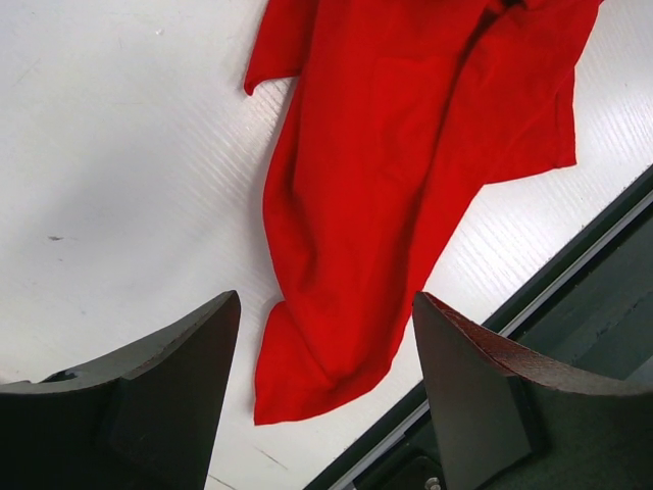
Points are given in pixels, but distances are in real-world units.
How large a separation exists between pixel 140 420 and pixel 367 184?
19.7 cm

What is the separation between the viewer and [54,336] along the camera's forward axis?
0.832ft

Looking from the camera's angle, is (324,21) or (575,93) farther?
(575,93)

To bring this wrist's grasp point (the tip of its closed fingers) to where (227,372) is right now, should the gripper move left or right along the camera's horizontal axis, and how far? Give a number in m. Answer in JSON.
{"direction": "left", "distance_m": 0.032}

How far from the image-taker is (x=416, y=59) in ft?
0.78

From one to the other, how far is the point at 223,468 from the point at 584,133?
377 mm

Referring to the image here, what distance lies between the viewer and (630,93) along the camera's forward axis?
0.956 feet

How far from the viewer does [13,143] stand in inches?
8.48

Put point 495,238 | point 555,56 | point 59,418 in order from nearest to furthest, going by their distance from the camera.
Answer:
point 59,418
point 555,56
point 495,238

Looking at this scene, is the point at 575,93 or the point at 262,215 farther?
the point at 575,93

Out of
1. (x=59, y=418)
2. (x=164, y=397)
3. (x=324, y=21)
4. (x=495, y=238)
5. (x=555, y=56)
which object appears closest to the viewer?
(x=59, y=418)

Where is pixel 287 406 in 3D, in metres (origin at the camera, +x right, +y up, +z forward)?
(-0.031, -0.115, 0.297)

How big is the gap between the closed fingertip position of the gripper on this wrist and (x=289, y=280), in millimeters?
97

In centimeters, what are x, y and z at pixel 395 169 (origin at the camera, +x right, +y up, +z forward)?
(4.3, 5.3, 25.9)

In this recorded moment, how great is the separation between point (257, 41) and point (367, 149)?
85 mm

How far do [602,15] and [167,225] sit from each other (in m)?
0.32

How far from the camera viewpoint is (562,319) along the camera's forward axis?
1.131ft

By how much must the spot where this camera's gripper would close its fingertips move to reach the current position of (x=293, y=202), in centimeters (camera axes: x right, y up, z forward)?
(-1.9, 4.5, 8.4)

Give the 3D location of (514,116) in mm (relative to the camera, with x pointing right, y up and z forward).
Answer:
(125, 90, 267)

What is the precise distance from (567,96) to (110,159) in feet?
0.99

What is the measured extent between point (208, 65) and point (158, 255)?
11.8 cm

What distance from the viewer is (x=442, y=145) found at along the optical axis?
0.26 metres

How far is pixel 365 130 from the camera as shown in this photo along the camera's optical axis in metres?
0.23

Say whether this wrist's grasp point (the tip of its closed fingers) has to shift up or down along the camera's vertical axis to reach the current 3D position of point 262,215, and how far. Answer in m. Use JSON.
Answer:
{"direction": "up", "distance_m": 0.038}

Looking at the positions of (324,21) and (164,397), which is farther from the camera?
(324,21)

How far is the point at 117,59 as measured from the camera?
21.4 cm

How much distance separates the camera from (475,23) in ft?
0.77
